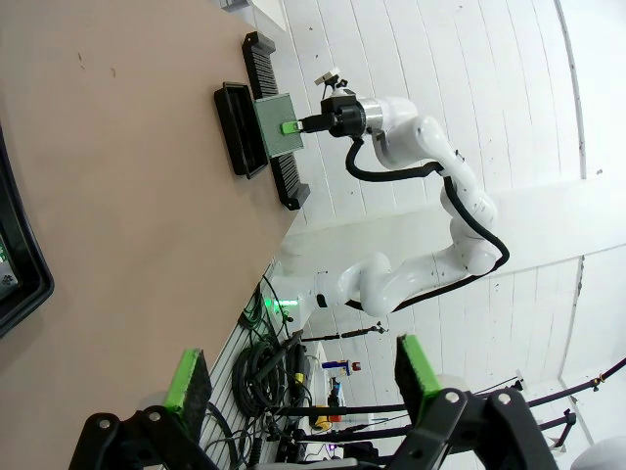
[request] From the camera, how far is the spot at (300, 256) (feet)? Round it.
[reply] Approximately 8 ft
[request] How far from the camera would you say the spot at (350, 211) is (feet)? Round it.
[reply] Approximately 7 ft
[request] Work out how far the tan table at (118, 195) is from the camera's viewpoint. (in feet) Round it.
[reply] Approximately 1 ft
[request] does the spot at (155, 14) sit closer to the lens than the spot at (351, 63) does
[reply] Yep
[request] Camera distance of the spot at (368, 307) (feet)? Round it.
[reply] Approximately 3 ft
